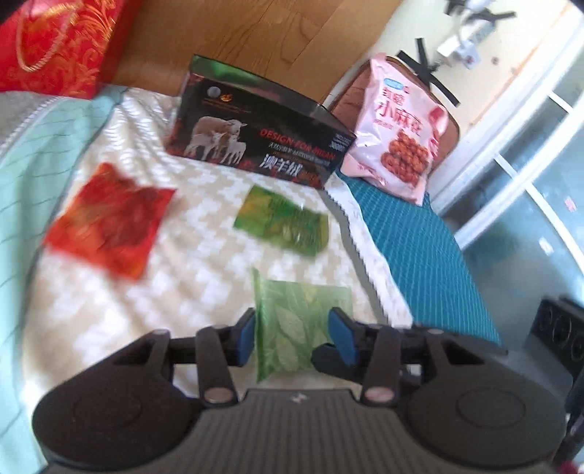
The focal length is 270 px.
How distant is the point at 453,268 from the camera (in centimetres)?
41.2

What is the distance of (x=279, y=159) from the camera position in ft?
0.896

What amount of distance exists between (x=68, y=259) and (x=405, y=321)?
0.902 feet

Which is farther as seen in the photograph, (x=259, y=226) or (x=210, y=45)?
(x=210, y=45)

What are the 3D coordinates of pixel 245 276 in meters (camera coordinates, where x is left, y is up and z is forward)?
(0.036, -0.017, 0.181)

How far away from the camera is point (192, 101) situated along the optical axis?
0.628ft

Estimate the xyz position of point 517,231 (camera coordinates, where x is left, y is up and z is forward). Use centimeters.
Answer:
(-48.3, 4.1, 45.7)

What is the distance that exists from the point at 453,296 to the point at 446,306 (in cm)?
4.2

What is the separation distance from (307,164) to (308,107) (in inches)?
3.74

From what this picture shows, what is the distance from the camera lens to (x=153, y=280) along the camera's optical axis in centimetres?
13.9

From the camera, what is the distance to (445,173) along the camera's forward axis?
626mm

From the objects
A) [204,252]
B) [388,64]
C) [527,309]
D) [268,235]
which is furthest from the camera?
[527,309]

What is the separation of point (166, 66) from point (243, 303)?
364mm

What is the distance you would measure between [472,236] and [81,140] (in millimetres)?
711

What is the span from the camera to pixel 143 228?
0.497 ft

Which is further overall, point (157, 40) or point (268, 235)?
point (157, 40)

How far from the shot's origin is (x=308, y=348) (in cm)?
15.7

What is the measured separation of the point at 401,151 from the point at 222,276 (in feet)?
1.175

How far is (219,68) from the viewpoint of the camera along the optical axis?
25.3cm

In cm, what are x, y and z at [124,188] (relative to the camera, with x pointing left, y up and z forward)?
(12.1, 4.3, 15.7)

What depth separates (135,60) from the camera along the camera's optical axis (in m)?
0.263

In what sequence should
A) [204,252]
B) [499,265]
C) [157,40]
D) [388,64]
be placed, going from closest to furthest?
[204,252] → [157,40] → [388,64] → [499,265]

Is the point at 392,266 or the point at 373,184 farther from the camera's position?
the point at 373,184
